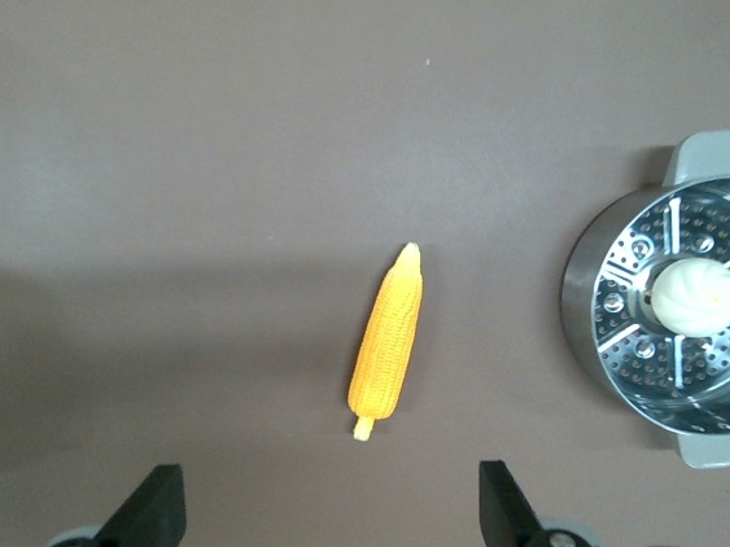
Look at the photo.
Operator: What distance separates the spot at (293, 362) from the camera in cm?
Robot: 53.7 centimetres
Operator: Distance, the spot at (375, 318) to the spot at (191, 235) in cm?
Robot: 21.0 centimetres
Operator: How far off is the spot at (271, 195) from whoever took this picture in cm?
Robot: 51.6 centimetres
